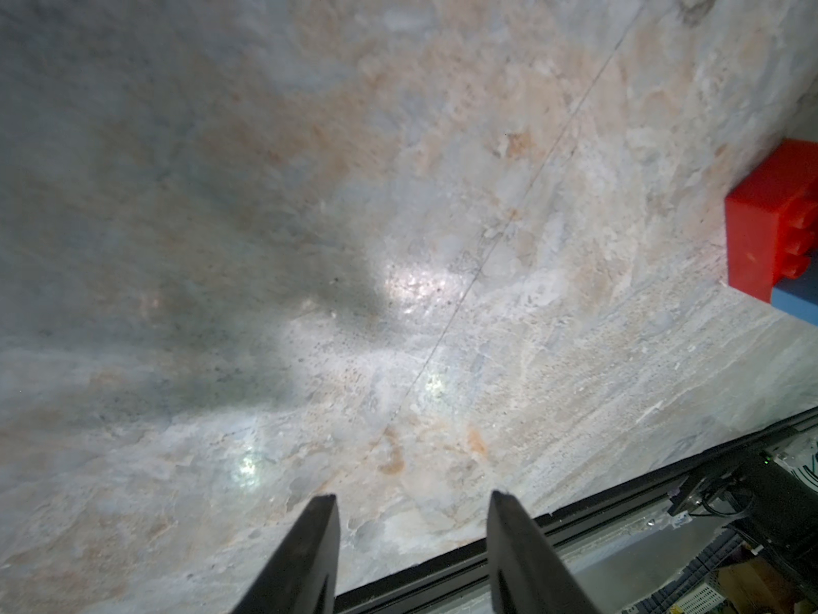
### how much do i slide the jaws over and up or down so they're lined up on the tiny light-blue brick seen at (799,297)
Right by 161 mm, up by 30 mm.

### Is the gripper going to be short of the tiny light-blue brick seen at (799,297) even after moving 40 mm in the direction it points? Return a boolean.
True

